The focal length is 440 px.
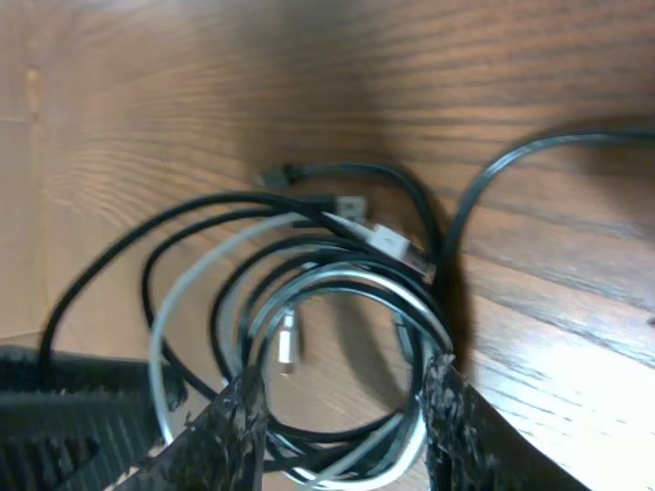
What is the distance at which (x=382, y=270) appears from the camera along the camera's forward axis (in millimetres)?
167

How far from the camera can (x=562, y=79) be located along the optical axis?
0.13 meters

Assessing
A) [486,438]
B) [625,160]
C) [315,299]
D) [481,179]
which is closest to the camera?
[486,438]

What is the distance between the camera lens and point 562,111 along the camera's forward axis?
0.13m

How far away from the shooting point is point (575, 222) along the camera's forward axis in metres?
0.13

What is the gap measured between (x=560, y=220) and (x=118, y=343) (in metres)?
0.50

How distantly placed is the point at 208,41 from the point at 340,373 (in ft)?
0.76

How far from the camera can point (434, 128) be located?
0.17m

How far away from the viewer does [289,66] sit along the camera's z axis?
0.23 metres

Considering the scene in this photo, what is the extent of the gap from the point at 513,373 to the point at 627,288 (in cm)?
4.7

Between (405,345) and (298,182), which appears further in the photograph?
(298,182)

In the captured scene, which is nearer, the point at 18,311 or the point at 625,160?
the point at 625,160

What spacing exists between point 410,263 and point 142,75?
33.1 cm

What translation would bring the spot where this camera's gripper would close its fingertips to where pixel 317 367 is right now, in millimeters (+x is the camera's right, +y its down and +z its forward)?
(-6, 30, 139)

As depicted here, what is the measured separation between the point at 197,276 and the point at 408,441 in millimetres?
221

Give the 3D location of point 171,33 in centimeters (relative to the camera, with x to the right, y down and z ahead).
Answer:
(-12.0, -16.3, 33.8)

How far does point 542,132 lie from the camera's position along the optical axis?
0.14 metres

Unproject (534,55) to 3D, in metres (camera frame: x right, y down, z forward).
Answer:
(0.066, -0.061, 0.139)

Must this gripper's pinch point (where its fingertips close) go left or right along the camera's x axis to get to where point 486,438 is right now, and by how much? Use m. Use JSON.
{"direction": "right", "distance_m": 0.023}

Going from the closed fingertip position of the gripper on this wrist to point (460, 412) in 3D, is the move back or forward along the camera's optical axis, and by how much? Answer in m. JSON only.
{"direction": "back", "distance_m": 0.022}

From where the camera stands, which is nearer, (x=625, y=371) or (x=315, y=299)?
(x=625, y=371)

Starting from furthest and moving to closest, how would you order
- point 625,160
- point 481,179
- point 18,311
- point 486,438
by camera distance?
point 18,311
point 481,179
point 625,160
point 486,438

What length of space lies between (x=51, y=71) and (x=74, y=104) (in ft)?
0.47

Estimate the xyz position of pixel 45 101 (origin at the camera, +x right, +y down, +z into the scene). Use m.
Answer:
(-0.450, -0.230, 0.706)

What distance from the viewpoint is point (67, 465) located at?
0.433 ft

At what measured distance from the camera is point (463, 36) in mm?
157

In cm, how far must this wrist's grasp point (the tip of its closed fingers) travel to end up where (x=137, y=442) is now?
8.5
